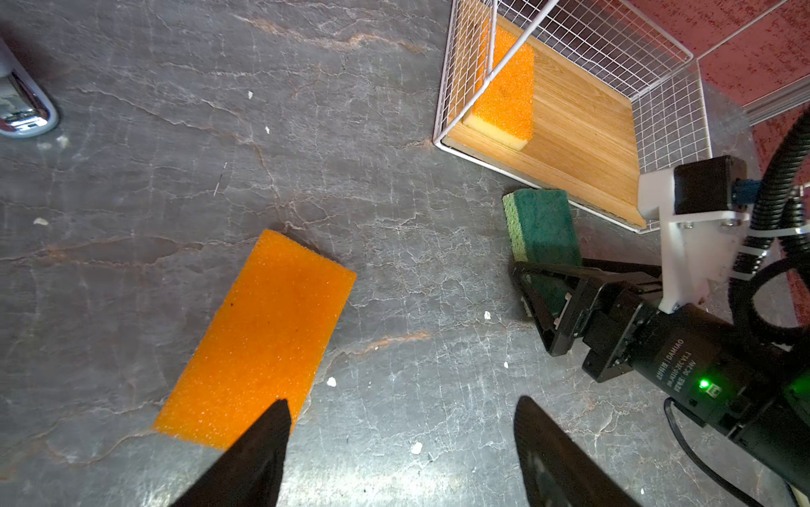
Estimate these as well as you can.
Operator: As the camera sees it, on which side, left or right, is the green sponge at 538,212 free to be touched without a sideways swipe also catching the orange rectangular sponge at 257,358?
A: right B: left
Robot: A
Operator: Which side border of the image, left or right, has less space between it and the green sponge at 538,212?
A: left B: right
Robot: B
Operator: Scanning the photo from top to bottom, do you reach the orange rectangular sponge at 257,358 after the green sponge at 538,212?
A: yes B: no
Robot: A
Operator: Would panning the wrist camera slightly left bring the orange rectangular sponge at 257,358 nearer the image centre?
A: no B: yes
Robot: B
